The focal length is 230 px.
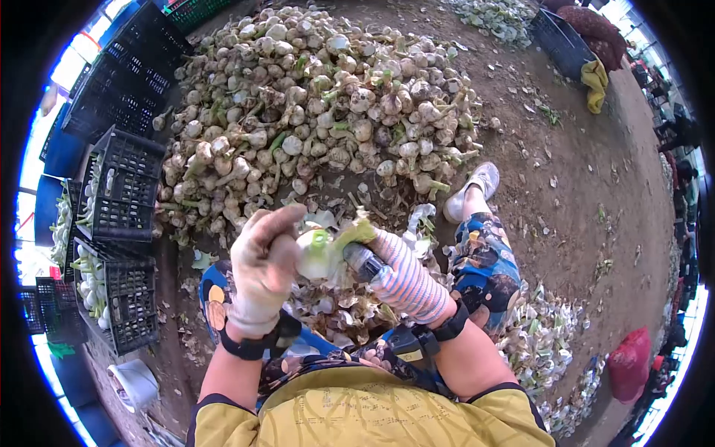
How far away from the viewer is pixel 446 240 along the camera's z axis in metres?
0.64

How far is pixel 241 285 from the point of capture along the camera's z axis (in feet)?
0.66

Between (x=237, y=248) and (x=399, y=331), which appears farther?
(x=399, y=331)

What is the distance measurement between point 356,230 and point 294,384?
0.917ft

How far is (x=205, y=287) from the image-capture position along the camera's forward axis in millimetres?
357

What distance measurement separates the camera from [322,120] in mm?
530

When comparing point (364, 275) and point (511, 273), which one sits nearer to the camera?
point (364, 275)

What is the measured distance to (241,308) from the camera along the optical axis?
8.20 inches

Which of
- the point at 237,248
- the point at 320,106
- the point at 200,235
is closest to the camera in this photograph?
the point at 237,248

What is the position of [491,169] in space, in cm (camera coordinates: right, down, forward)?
(38.8, -19.4, 60.5)

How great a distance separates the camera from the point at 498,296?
0.892 feet

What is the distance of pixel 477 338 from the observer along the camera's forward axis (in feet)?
0.79

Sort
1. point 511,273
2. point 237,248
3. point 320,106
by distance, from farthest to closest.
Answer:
point 320,106, point 511,273, point 237,248

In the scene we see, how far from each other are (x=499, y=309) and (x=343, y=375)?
247mm

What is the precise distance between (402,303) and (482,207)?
39.6 centimetres

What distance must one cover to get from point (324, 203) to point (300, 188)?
0.256ft

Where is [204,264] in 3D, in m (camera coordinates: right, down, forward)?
(-0.488, 0.096, 0.565)

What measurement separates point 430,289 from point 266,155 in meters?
0.53

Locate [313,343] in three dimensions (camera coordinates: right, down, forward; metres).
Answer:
(-0.093, 0.198, 0.371)

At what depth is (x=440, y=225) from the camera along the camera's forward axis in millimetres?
642

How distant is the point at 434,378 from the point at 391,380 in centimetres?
6.6

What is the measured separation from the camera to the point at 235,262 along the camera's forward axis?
0.649ft

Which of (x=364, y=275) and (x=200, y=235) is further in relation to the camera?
(x=200, y=235)
